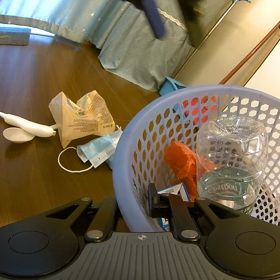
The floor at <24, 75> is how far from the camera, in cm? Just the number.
33.5
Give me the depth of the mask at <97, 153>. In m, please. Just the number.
0.271
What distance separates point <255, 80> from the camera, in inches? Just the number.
16.4
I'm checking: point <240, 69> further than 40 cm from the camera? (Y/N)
Y
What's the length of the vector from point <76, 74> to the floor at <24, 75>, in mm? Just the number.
185
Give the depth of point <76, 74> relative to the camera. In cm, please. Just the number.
48.5
